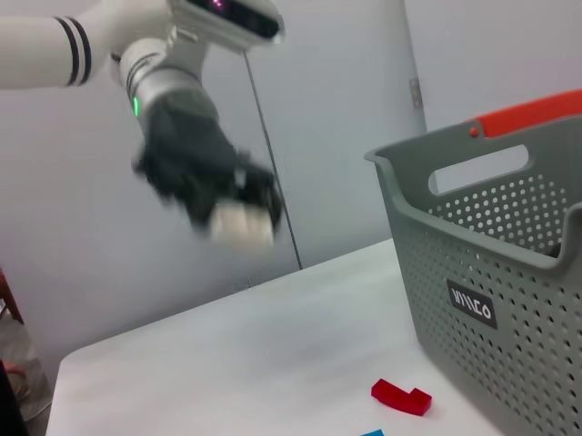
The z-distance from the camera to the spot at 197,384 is 606 mm.
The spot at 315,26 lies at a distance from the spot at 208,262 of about 392 mm.
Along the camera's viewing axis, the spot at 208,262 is 862 mm out.
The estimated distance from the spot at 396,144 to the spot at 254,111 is 359 mm.
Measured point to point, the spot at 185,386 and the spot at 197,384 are 15 mm apart.
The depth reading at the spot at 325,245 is 906 mm.
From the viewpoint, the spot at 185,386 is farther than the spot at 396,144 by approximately 81 mm.
